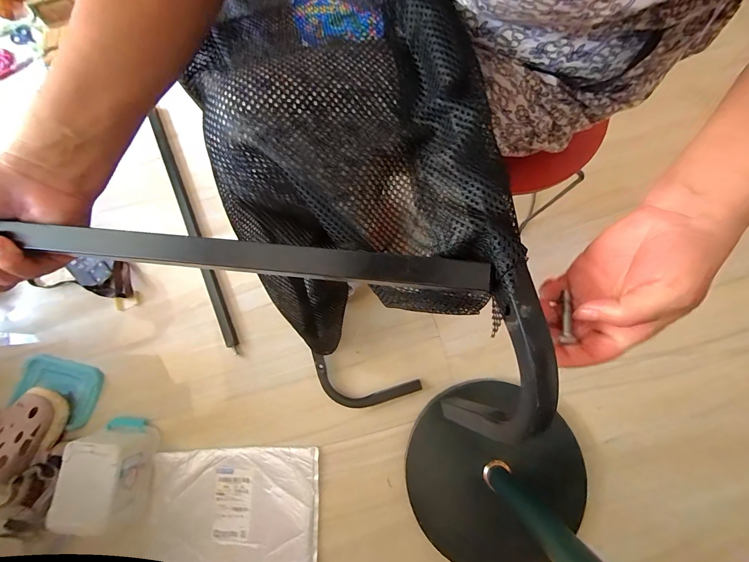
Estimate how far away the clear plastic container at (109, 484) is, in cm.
60.3
